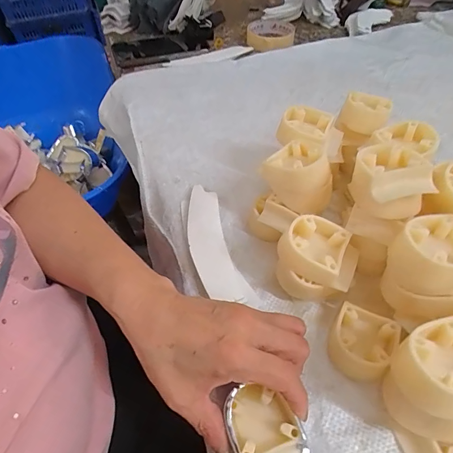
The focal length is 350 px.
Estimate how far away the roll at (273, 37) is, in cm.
61.8
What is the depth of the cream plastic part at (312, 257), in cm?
29.3
